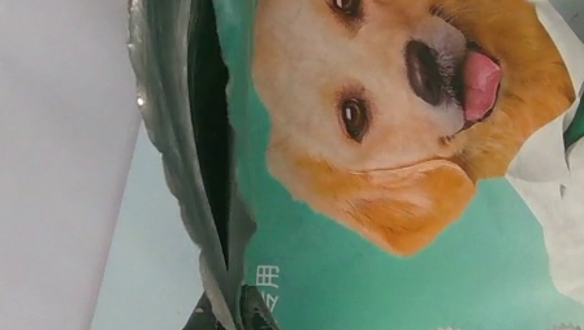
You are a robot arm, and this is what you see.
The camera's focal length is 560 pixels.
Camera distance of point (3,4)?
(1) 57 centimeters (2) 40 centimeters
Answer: (1)
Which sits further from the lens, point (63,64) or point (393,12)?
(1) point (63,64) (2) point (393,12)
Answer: (1)
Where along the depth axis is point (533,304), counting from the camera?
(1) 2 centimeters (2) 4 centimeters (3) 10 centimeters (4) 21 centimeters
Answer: (4)
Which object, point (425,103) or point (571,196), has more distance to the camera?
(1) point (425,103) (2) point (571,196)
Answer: (2)
